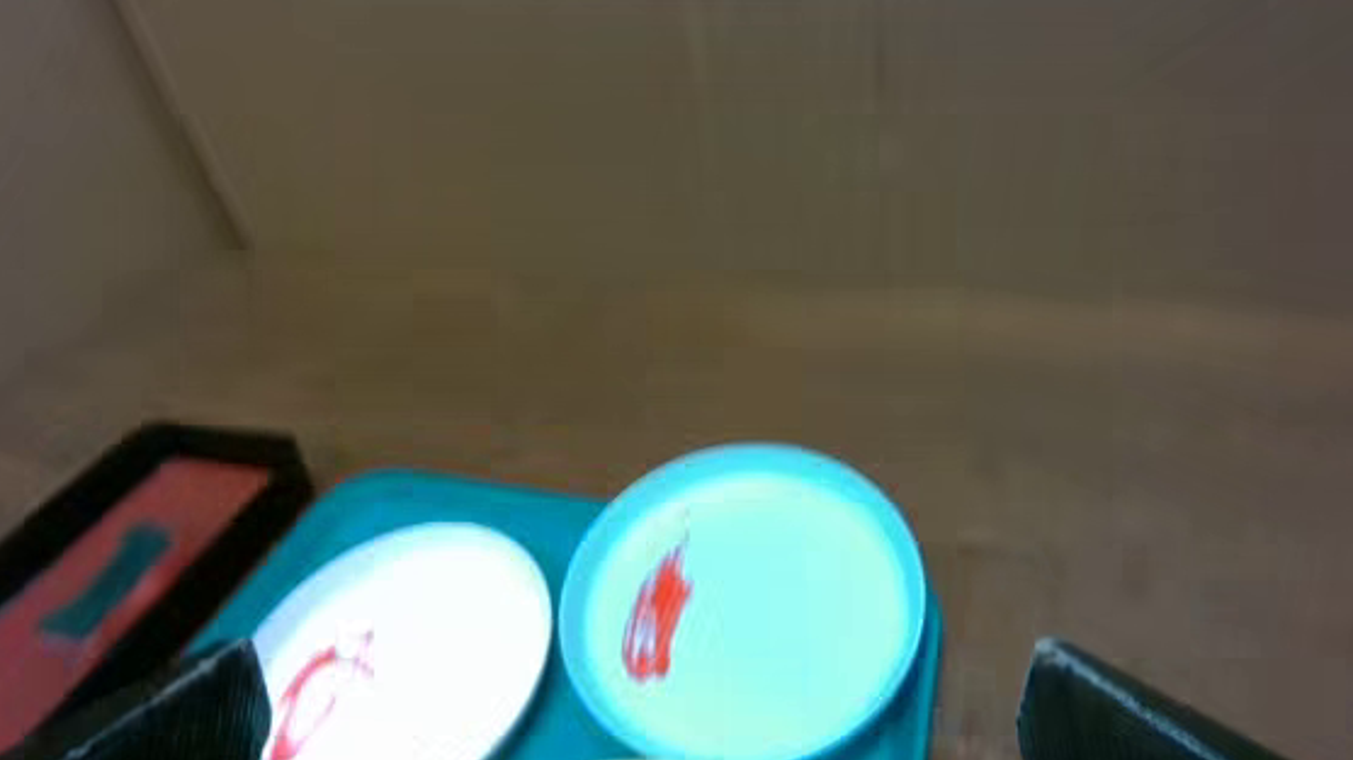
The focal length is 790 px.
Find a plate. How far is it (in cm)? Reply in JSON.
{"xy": [746, 579], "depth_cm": 42.5}
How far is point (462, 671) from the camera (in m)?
0.425
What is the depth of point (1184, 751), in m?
0.067
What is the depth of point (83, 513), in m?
0.603
